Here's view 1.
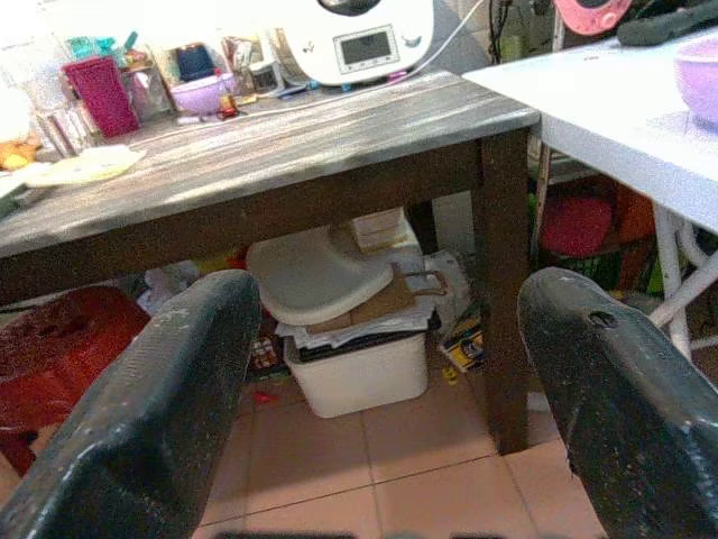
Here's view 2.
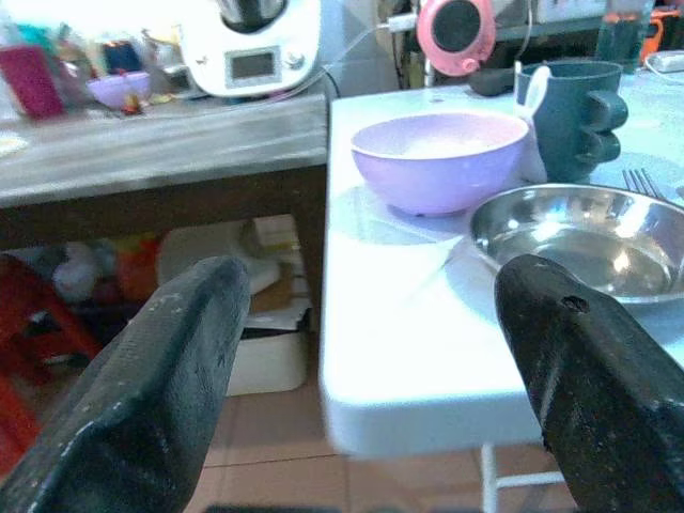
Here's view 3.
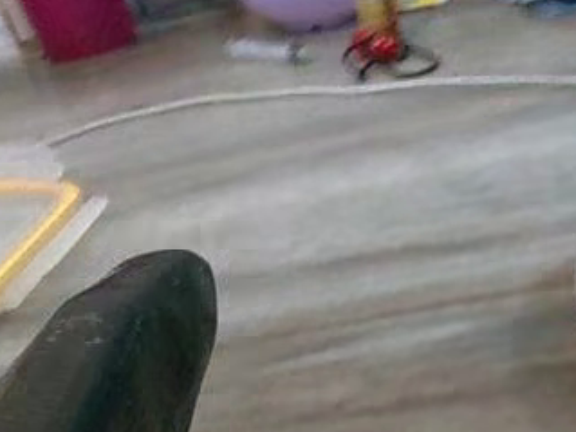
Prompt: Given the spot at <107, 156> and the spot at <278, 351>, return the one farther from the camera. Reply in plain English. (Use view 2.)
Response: The more distant is the spot at <278, 351>.

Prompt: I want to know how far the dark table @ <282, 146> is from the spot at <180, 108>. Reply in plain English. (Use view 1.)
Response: About 22.4 inches apart.

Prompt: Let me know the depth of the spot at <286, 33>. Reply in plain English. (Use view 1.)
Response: Roughly 33.9 inches from the viewpoint.

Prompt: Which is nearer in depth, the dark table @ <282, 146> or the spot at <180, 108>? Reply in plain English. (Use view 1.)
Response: The dark table @ <282, 146> is the nearer one.

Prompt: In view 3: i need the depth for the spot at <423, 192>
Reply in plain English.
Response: Estimated at 12.3 inches.

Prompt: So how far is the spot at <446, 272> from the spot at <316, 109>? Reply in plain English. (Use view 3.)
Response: They're about 7.4 inches apart.

